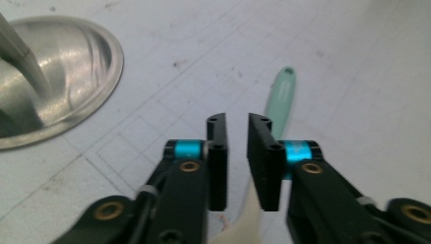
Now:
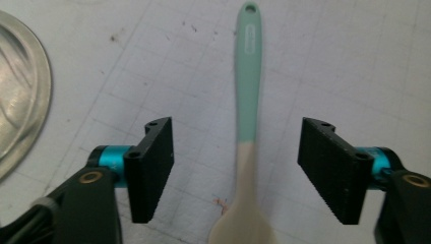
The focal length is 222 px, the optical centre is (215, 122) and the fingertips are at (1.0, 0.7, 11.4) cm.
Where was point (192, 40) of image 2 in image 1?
[236, 81]
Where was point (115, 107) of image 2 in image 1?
[159, 111]
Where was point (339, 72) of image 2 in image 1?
[359, 139]
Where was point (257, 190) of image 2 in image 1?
[262, 219]
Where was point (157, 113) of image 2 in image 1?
[190, 125]
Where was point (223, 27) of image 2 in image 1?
[263, 79]
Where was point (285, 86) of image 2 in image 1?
[306, 136]
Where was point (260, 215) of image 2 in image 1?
[260, 242]
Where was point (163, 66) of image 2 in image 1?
[207, 93]
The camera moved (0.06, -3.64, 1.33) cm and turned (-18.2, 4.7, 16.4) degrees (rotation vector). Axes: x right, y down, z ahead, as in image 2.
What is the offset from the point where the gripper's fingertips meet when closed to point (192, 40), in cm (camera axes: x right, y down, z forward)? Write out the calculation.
Same point in image 1: (236, 81)
Lens distortion: small
Corrected for the turn = (236, 81) rotated by (18.2, -4.7, -16.4) degrees = (194, 0)
Shift in y = 0 - 40 = -40 px
Pixels from centre = 0 - 122 = -122 px
Depth = (focal length * move down - pixels from centre * move ahead) / shift = (222 * (-3.64) - (-122) * 1.33) / (-40) = (-808.08 - (-162.26)) / (-40) = -645.82 / (-40) = 16.1 cm
Right of the camera = (x - centre x) * depth / focal length = (192 - 215) * 16.1 / 222 = -1.7 cm
Down from the camera = (y - centre y) * depth / focal length = (40 - 122) * 16.1 / 222 = -5.9 cm
From the fingertips = (right, down, depth) - fingertips = (-1.7, -5.9, 16.1) - (1.0, 0.7, 11.4) = (-2.7, -6.6, 4.7) cm
Between the fingers? no
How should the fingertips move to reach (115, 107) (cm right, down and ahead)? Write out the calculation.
Same point in image 1: (159, 111)
Lens distortion: small
Corrected for the turn = (159, 111) rotated by (18.2, -4.7, -16.4) degrees = (124, 57)
Shift in y = 57 - 107 = -50 px
Pixels from centre = 57 - 122 = -65 px
Depth = (focal length * move down - pixels from centre * move ahead) / shift = (222 * (-3.64) - (-65) * 1.33) / (-50) = (-808.08 - (-86.45)) / (-50) = -721.63 / (-50) = 14.4 cm
Right of the camera = (x - centre x) * depth / focal length = (115 - 215) * 14.4 / 222 = -6.5 cm
Down from the camera = (y - centre y) * depth / focal length = (107 - 122) * 14.4 / 222 = -1.0 cm
From the fingertips = (right, down, depth) - fingertips = (-6.5, -1.0, 14.4) - (1.0, 0.7, 11.4) = (-7.5, -1.7, 3.0) cm
Between the fingers? no
